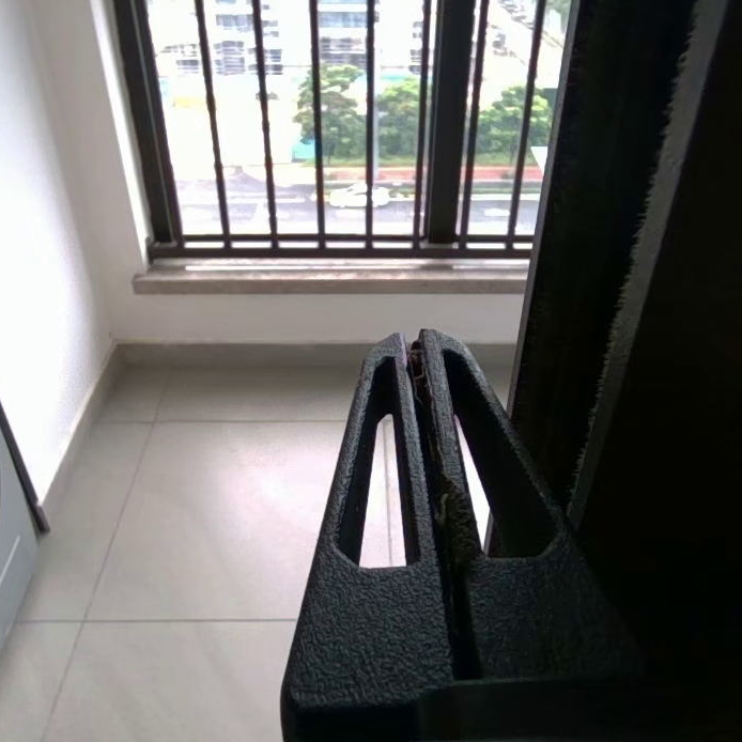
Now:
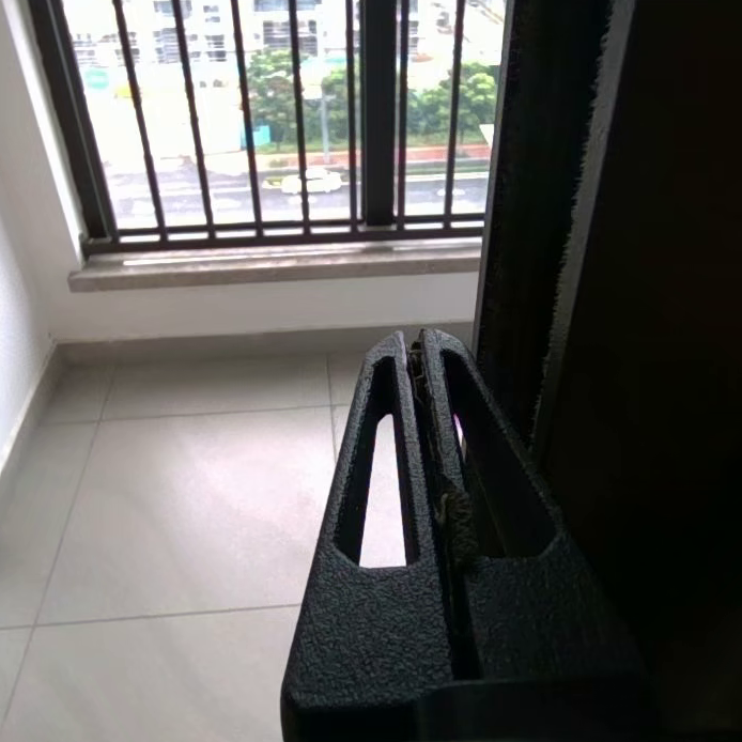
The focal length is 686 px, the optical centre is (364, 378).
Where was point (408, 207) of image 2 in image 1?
[471, 227]
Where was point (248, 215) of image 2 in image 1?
[312, 227]
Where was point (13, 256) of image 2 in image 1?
[82, 256]
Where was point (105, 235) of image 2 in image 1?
[170, 240]
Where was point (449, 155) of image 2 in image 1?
[516, 178]
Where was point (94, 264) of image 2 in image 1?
[158, 268]
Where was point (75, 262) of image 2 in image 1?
[140, 265]
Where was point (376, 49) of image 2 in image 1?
[449, 71]
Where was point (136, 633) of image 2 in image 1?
[182, 636]
